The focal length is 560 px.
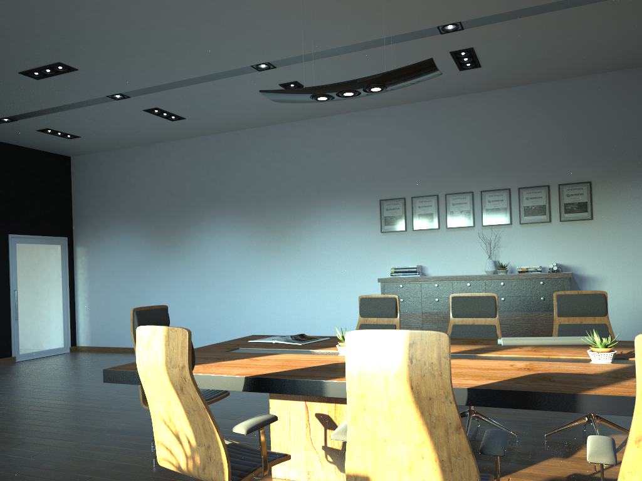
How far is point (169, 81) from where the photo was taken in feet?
22.0

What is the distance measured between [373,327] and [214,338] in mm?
4928

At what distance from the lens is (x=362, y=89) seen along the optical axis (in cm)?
362

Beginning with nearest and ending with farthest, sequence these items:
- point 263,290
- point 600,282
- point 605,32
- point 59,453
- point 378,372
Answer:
point 378,372 < point 59,453 < point 605,32 < point 600,282 < point 263,290

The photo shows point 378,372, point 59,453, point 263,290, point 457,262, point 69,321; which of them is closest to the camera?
point 378,372

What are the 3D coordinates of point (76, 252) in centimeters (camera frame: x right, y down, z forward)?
(-464, -26, 1055)

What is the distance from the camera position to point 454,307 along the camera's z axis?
470 cm

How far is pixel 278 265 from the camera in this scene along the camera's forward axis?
28.9 feet

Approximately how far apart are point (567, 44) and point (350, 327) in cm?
462

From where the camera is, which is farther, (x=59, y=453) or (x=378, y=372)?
(x=59, y=453)

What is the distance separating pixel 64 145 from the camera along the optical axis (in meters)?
9.71

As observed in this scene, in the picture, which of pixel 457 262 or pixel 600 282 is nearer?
pixel 600 282

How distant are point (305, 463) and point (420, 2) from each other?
13.1 feet

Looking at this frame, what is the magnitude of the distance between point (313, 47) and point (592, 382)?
456 centimetres

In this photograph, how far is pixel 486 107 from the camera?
7518 mm

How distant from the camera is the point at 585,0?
16.5 feet

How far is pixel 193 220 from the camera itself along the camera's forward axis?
9.47 metres

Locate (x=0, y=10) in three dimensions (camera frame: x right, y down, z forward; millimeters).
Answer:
(-2781, -2220, 4816)

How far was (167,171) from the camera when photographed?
9.69 m

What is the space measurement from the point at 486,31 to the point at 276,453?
4.72 metres

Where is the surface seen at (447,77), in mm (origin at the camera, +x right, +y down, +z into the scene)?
(1572, -2352, 6912)

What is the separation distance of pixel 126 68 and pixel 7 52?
1169mm
